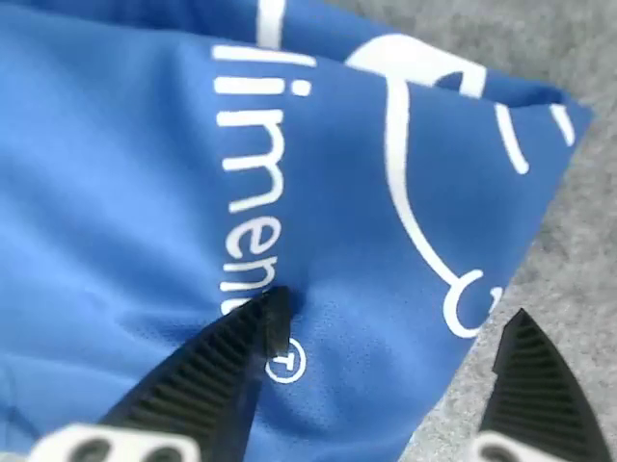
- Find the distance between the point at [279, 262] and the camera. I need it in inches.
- Along the camera's viewing axis, the point at [279, 262] is 4.7 in out.
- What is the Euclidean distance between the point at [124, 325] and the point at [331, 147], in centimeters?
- Going straight from the point at [124, 325] to the point at [331, 147] covers 8.1 cm.
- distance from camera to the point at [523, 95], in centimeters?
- The depth of the point at [523, 95] is 10.4 cm.
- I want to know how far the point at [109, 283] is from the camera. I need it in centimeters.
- The depth of the point at [109, 283] is 12.1 cm.
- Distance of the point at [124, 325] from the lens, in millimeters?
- From the lens, the point at [124, 325] is about 129 mm away.
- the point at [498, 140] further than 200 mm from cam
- no
